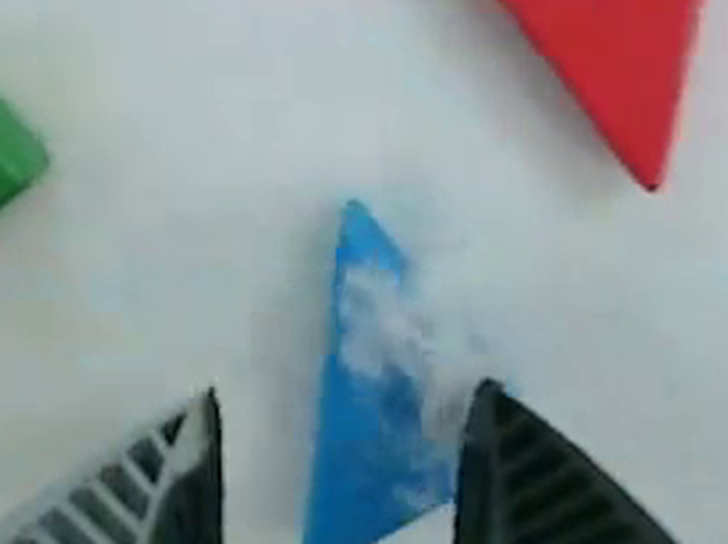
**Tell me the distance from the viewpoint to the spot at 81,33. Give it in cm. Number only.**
13.0

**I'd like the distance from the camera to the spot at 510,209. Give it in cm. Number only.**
13.4

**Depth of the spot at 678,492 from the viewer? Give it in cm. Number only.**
14.6

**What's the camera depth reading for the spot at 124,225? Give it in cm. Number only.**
13.9

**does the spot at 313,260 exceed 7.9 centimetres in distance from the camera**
yes

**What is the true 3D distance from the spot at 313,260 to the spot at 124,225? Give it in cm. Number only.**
2.2

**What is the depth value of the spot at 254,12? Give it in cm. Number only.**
12.7

